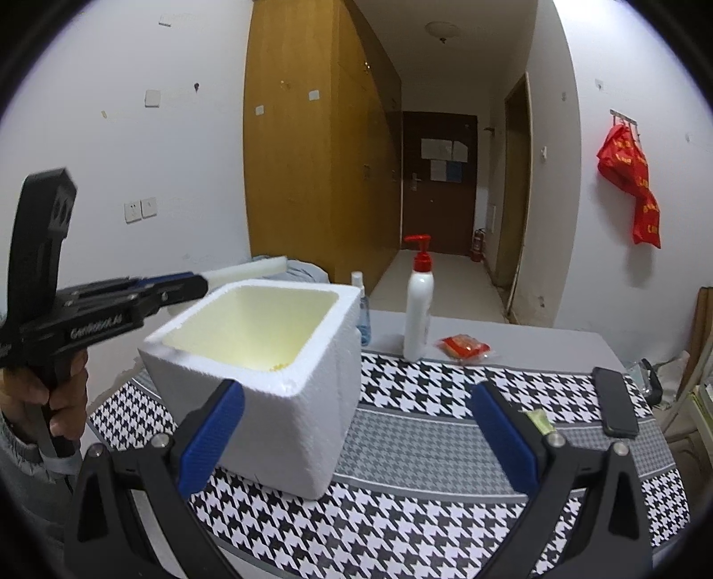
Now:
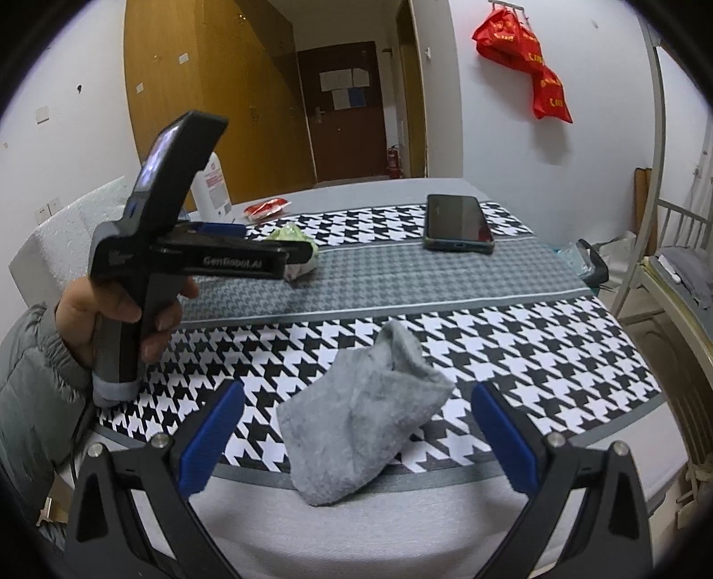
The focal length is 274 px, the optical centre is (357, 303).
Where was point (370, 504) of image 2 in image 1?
out of view
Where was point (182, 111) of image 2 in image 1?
[307, 152]
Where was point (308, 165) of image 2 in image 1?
[396, 230]
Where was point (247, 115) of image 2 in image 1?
[361, 172]
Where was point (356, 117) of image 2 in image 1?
[450, 192]
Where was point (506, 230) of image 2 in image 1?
[638, 412]
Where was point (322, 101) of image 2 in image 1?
[420, 168]
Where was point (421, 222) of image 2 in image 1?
[595, 400]
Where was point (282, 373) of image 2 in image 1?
[556, 537]
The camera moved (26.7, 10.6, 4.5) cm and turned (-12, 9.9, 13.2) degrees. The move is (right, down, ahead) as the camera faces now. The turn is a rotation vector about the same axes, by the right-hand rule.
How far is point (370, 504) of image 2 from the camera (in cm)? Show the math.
Match in image 1: out of view, so can't triangulate
Estimated depth ≈ 10.2 cm
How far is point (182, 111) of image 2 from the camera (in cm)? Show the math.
Match in image 1: (307, 152)
Lens distortion: too large to triangulate
Estimated depth ≈ 99.6 cm
